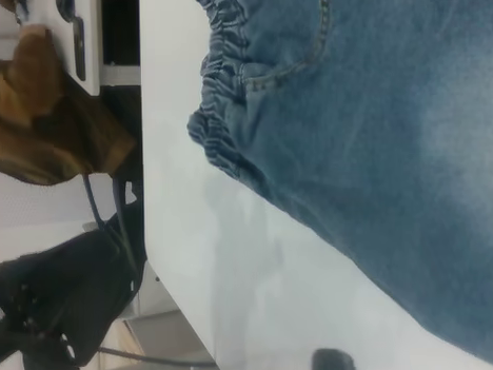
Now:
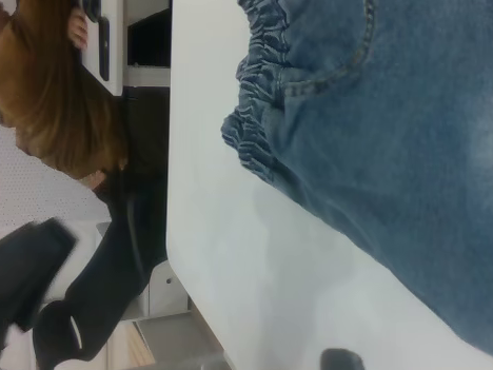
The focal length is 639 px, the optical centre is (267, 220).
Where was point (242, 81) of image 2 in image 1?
[205, 78]
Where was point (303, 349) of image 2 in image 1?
[279, 343]
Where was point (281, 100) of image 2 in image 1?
[243, 96]
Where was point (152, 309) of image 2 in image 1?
[142, 307]
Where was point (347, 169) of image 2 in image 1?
[308, 163]
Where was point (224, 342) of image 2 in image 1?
[205, 339]
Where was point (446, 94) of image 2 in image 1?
[398, 85]
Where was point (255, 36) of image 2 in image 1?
[215, 32]
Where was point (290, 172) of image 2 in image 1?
[255, 168]
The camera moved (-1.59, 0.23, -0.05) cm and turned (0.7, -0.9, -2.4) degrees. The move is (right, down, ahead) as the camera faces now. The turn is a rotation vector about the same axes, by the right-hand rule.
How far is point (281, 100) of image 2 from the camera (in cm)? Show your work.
Same point in image 1: (243, 96)
Lens distortion: small
Without the rotation = (243, 96) rotated by (-0.7, 0.9, 2.4) degrees = (258, 103)
Disparity in x = 258 - 281 = -23 px
Pixels from centre = 258 - 267 = -9 px
Depth = (focal length × move right - pixels from centre × move ahead) / disparity = (639 × (-1.59) - (-9) × (-0.05)) / (-23) = (-1016.01 - 0.45) / (-23) = -1016.46 / (-23) = 44.2 cm
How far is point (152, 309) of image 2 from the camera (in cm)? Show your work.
Same point in image 1: (142, 307)
Lens distortion: small
Without the rotation = (142, 307) rotated by (-0.7, 0.9, 2.4) degrees = (148, 310)
Disparity in x = 148 - 152 = -4 px, too small to triangulate
Depth ≈ 258.0 cm
